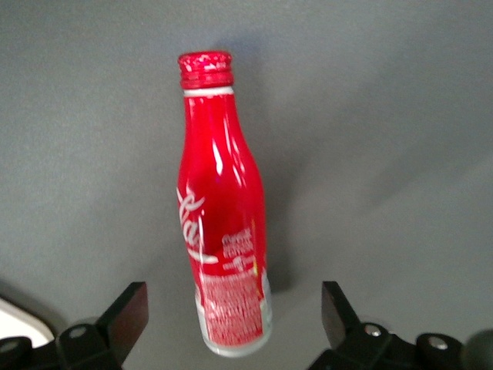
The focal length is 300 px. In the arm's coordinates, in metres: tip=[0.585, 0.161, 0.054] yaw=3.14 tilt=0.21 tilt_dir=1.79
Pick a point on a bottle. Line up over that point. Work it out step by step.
Bottle: at (219, 190)
Where the gripper would land: (231, 278)
Offset right in the picture: about -0.004 m
Offset up in the picture: about 0.051 m
Picture right, in the arm's axes = (cos(yaw), sin(yaw)) = (cos(3.14), sin(3.14)) = (-1.000, 0.002)
Picture up, in the arm's axes = (-sin(yaw), cos(yaw)) = (-0.002, -1.000)
Move = offset right * picture right + offset up * picture up = -0.004 * (-1.000, 0.002) + 0.051 * (-0.002, -1.000) = (0.004, -0.051) m
Goal = tip + move = (0.585, 0.161) + (0.004, -0.051) = (0.589, 0.110) m
Length of the move = sqrt(0.004^2 + (-0.051)^2) = 0.051 m
Lined up before the move (within 0.02 m)? 0.051 >= 0.02, so no
